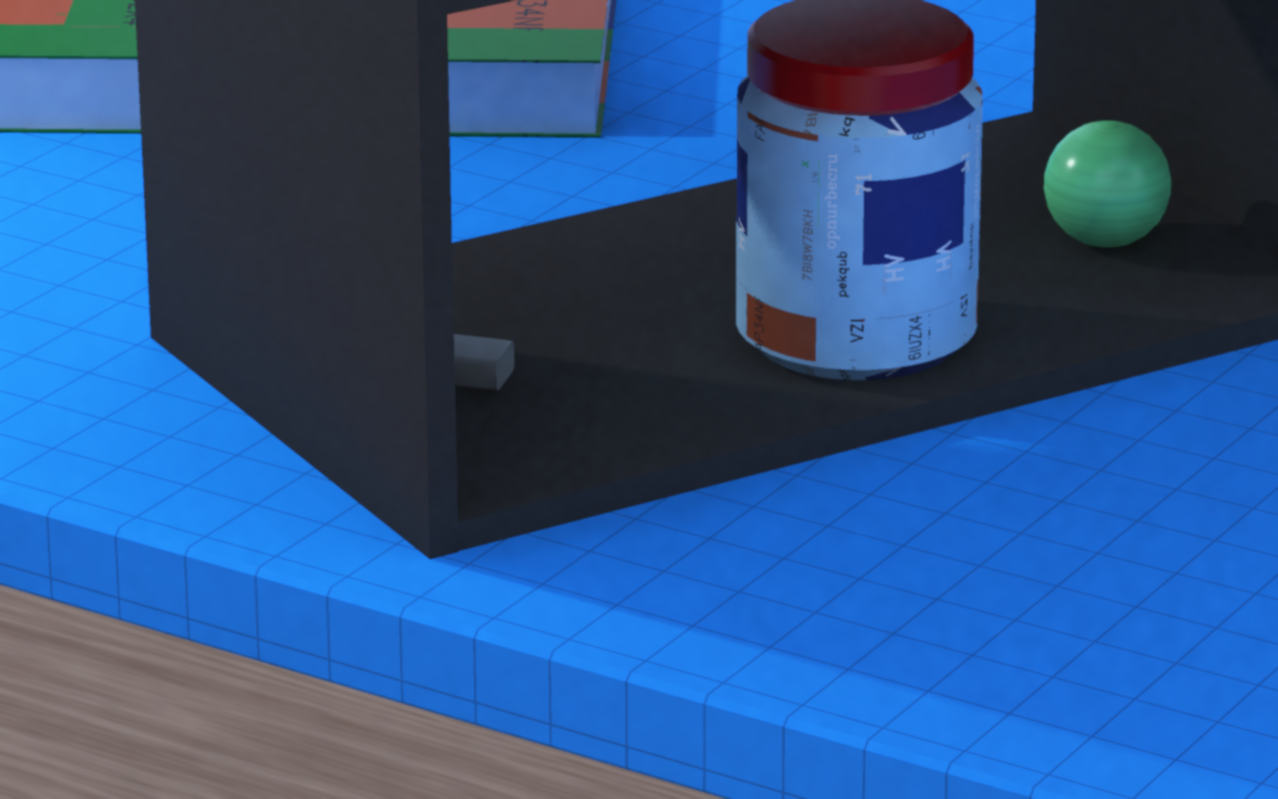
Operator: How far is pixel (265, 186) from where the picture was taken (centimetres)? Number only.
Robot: 150
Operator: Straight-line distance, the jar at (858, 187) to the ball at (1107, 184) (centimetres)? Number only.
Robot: 13
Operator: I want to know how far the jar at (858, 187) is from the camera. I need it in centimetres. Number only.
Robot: 151
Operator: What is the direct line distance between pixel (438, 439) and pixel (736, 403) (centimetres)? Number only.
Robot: 12
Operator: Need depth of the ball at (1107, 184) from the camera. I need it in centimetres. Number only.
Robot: 161
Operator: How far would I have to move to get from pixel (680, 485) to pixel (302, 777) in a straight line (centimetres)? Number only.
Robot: 177
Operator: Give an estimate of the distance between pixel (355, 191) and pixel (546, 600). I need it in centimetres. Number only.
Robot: 13
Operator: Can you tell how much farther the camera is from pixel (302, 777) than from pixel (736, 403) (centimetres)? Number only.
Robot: 170
